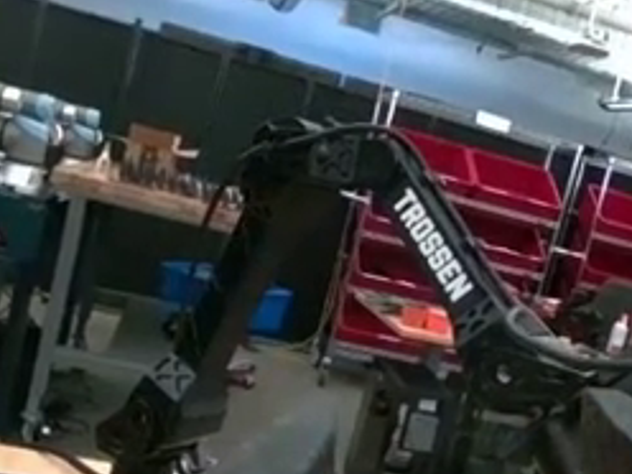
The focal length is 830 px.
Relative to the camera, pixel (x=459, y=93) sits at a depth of 5.18 metres.
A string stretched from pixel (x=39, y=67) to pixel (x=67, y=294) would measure 1.90 metres.
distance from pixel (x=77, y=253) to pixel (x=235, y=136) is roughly 1.97 metres
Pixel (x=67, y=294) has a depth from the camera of 2.77 metres.
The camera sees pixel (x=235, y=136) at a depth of 4.58 metres.
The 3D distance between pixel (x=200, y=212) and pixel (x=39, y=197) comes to 0.49 metres.
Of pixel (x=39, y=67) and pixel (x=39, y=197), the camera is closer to pixel (x=39, y=197).
